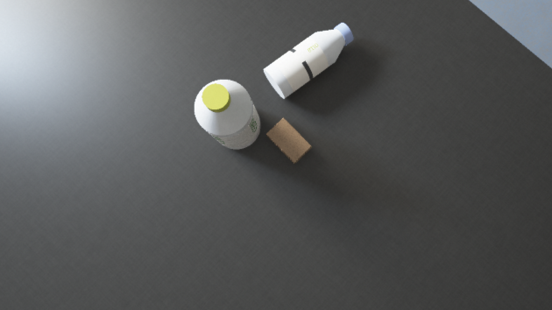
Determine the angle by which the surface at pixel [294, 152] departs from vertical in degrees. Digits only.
89
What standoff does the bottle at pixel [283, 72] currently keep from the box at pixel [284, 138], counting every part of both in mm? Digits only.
27
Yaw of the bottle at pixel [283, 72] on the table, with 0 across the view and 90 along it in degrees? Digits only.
36
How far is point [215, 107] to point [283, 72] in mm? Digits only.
139
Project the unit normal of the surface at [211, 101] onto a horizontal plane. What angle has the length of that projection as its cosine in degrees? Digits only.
90
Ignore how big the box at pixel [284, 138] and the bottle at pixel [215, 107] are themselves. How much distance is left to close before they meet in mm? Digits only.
12
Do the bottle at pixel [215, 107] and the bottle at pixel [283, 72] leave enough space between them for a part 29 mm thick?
yes
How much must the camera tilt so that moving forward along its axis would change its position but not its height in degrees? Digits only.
80
